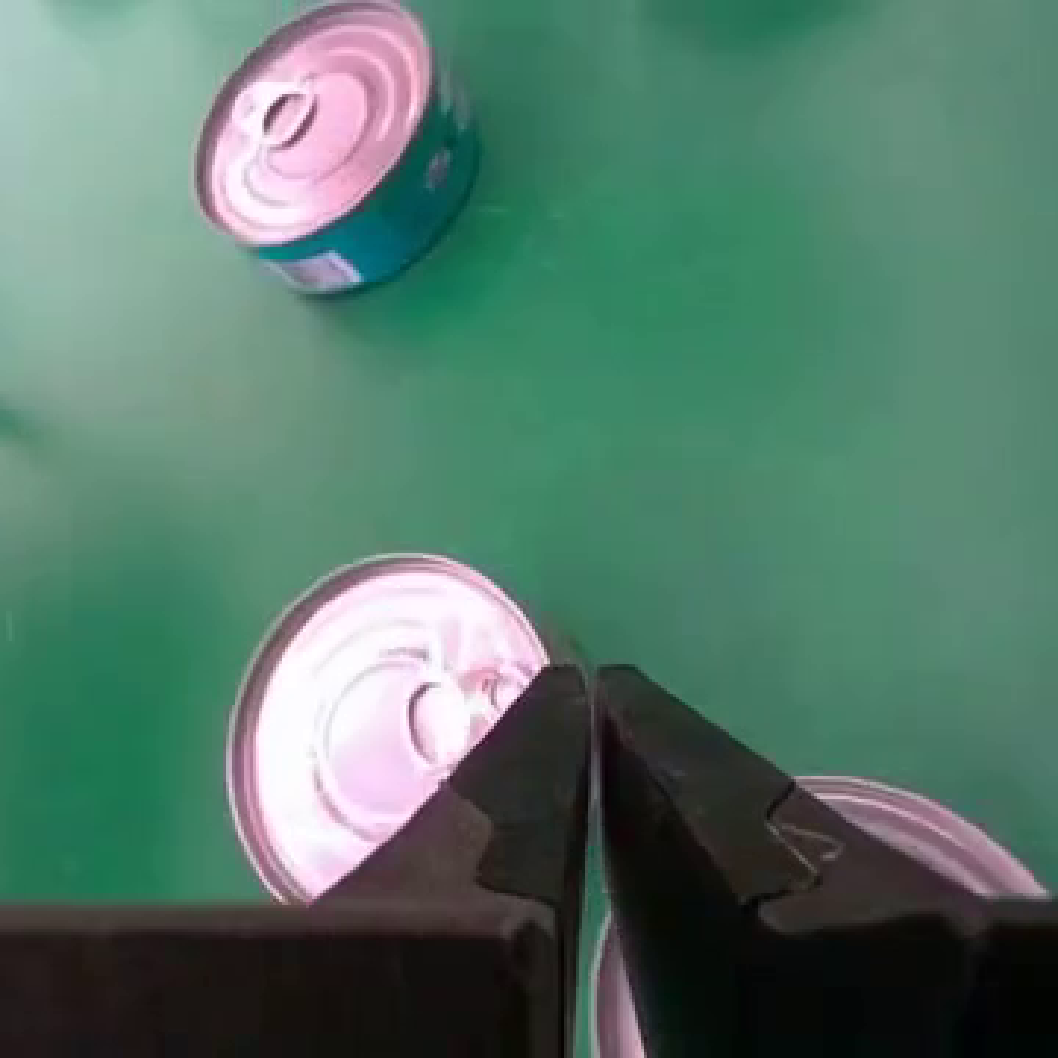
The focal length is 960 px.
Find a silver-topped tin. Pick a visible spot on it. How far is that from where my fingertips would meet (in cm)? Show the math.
Where the fingertips would meet: at (590, 704), depth ≈ 11.0 cm
Silver-topped tin: at (362, 721), depth ≈ 21.8 cm
Forward = object depth - fingertip depth = 21.8 - 11.0 = 10.8 cm
Right of the fingertips ≈ -4.2 cm
Down from the fingertips ≈ 2.3 cm
Total distance = √(forward² + right² + down²) = √(10.8² + (-4.2)² + 2.3²) = 11.8 cm
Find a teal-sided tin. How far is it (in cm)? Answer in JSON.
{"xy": [336, 145], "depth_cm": 27.7}
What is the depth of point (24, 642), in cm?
31.6
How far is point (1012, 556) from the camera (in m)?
0.20
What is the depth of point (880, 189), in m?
0.23
